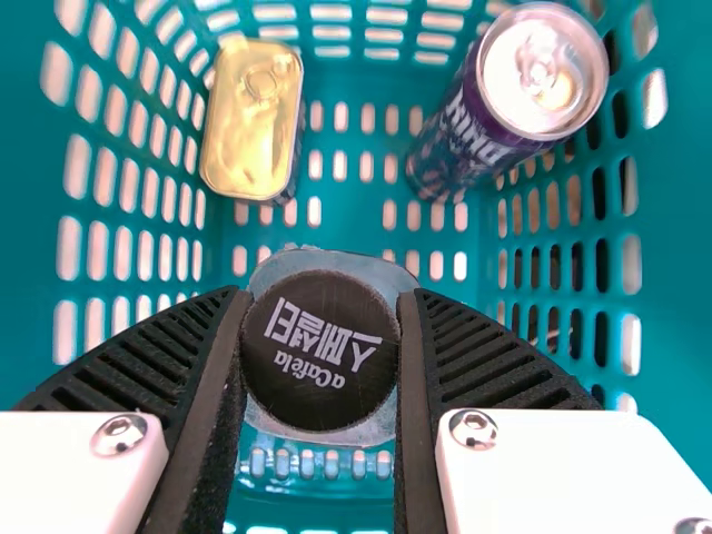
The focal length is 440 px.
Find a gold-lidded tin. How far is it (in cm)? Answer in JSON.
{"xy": [256, 110], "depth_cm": 27.5}
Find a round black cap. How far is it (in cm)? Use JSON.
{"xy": [319, 333], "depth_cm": 10.3}
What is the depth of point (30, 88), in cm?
15.4
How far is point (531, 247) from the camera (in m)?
0.257
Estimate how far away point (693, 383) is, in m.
0.152
